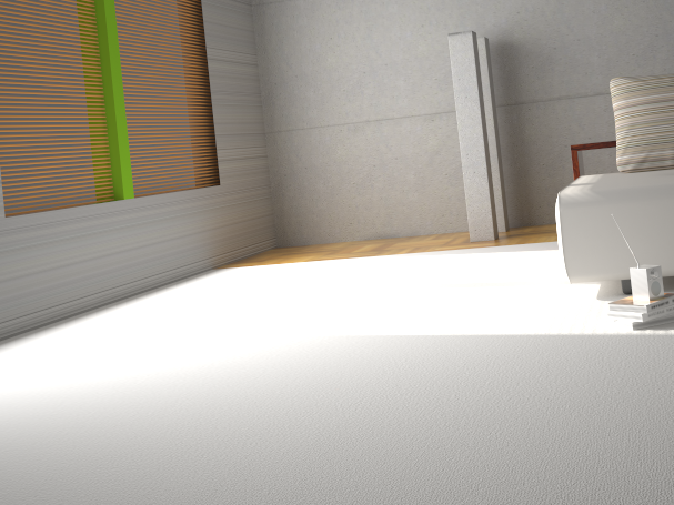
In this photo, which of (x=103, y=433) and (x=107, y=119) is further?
(x=107, y=119)

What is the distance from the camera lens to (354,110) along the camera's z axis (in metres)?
9.02

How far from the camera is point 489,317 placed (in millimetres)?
4527

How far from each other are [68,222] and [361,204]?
341 cm

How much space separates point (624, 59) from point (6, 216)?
16.8 feet

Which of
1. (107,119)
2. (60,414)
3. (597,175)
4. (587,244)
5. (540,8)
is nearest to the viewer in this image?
(60,414)

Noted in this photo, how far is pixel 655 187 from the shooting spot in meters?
4.51

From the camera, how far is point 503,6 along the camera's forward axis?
8.47 meters

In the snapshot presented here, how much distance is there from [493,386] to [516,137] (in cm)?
559

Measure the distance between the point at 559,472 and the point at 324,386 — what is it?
132cm

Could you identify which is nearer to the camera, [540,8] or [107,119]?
[107,119]

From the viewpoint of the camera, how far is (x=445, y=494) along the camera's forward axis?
238cm

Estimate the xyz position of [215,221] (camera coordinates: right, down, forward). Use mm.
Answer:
(-991, -264, 8241)

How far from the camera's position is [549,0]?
8.33 m

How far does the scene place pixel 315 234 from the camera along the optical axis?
30.5 ft

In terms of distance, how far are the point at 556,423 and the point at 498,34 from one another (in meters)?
6.25

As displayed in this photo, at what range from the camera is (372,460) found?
8.90 feet

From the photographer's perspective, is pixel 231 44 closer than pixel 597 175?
No

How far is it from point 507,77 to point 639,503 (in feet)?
22.2

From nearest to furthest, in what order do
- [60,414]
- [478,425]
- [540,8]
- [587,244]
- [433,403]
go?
[478,425]
[433,403]
[60,414]
[587,244]
[540,8]

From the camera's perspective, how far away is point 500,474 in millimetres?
2461

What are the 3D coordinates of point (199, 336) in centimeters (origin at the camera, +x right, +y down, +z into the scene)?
(-67, 40, 499)

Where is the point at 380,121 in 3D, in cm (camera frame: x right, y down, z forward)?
(39, -120, 896)
